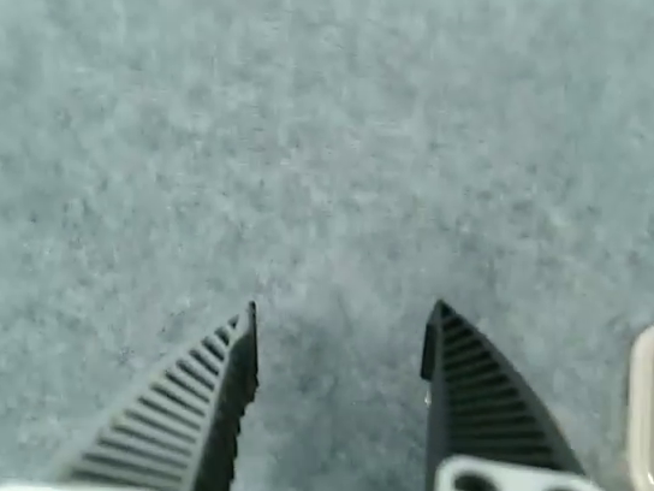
### Which lies at a shorter distance from the camera: pixel (131, 432) or pixel (505, 335)? Reply in plain English.
The closer one is pixel (131, 432).

### In this photo, does pixel (455, 271) lie less than 36 cm from the point the shot was taken from?
Yes

### If I'm looking through this camera, how far away is pixel (3, 279)? Reply in plain English.
Depth: 15.3 cm.

### i need the depth for pixel (101, 122)
Reply in plain English.
Roughly 16.5 cm from the viewpoint.

### Would you say pixel (471, 274) lies more than 9.4 cm from where the camera is?
Yes

### the depth at pixel (491, 321)? Reply in plain English.
It's about 18.0 cm away.

### In the actual world, pixel (3, 279) is how far from pixel (131, 432)? Reply in plain English.
Around 9.1 cm, point to point.

